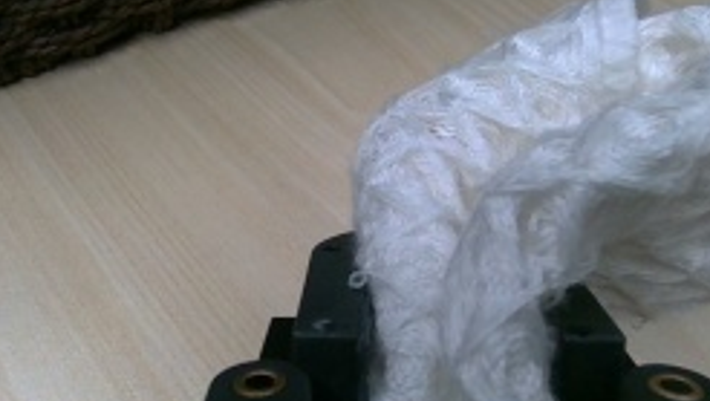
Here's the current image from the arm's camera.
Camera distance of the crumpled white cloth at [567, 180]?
I'd estimate 3.1 inches.
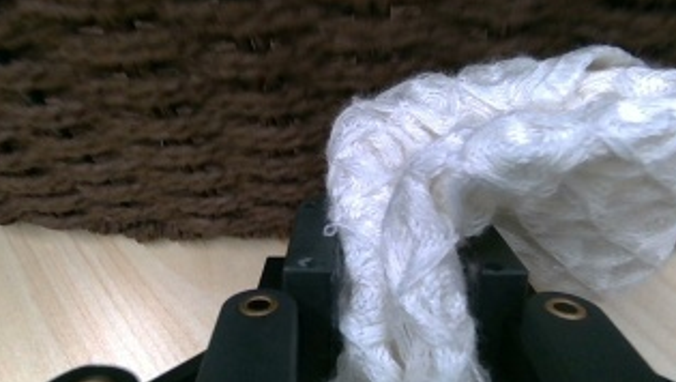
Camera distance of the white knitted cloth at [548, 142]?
I'd estimate 2.7 inches.
